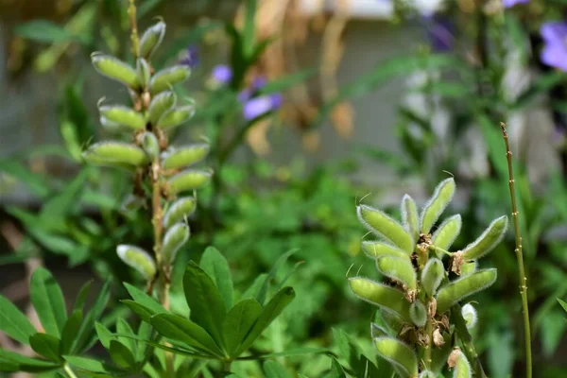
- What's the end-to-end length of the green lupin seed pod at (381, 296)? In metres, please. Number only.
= 0.032
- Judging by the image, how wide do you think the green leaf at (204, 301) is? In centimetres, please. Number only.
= 1.7
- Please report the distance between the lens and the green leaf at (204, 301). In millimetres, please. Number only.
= 666
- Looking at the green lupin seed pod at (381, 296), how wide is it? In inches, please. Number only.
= 0.4
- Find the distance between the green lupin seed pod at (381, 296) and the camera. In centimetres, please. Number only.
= 61.2
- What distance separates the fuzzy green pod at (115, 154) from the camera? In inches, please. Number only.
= 29.1
